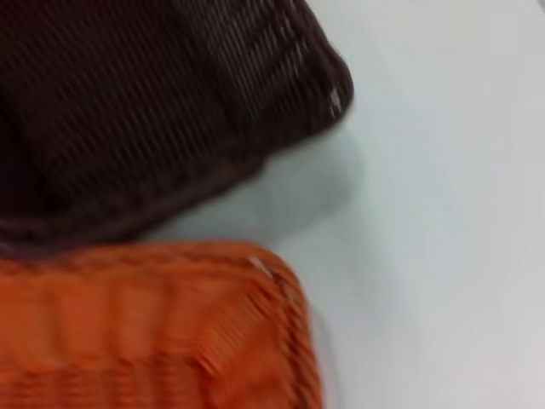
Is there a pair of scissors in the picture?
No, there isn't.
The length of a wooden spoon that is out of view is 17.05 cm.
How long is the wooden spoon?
The wooden spoon is 17.05 cm long.
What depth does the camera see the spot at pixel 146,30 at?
Approx. 370 mm.
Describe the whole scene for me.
Two woven-looking baskets with rounded corners sit on the left side of a plain white surface, both cut off by the edge of the picture. The upper one is dark brown and the lower one is bright orange. The right side of the surface is empty, and the image is rather blurry.
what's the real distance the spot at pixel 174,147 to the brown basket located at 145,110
Approx. 34 mm.
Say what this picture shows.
It shows a blurry close-up of parts of a dark brown basket and an orange basket on a white surface.
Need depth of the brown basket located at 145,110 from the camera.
Approx. 354 mm.
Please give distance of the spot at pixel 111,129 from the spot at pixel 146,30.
Approx. 80 mm.
